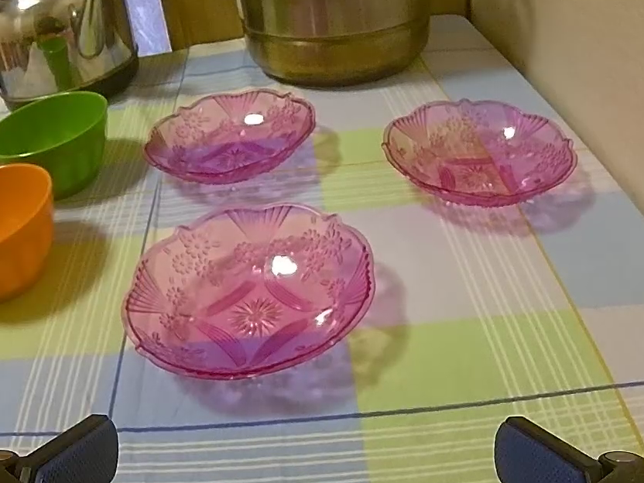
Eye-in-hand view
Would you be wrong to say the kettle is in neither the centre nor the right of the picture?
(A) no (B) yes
(A) no
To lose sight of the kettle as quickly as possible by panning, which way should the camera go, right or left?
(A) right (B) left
(A) right
